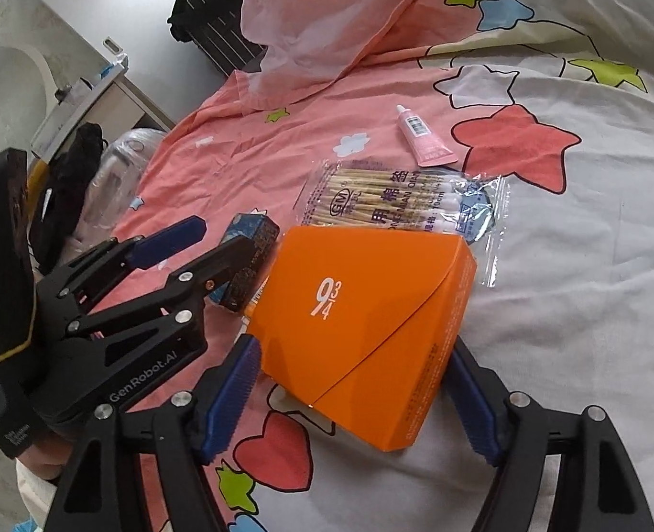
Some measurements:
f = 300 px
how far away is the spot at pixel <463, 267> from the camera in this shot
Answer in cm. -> Approximately 9.2 cm.
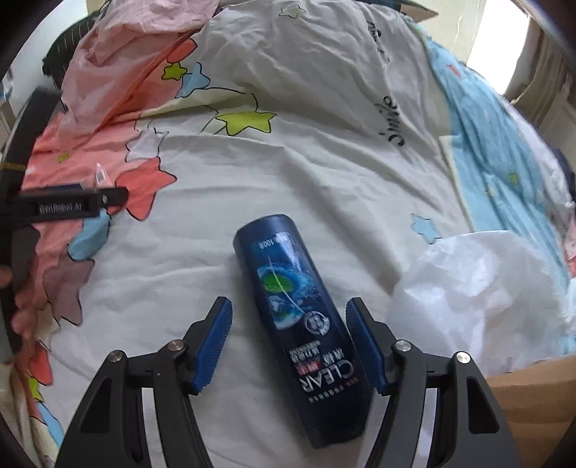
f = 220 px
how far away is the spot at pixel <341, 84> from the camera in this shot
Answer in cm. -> Approximately 18.5 cm.
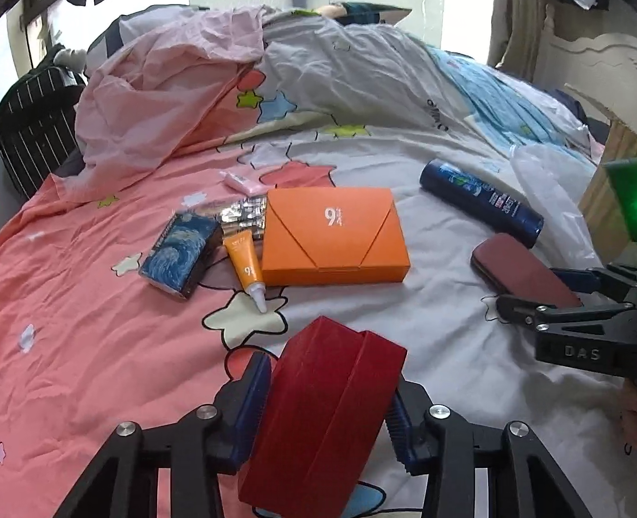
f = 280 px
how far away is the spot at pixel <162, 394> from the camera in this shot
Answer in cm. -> Approximately 13.9 cm.
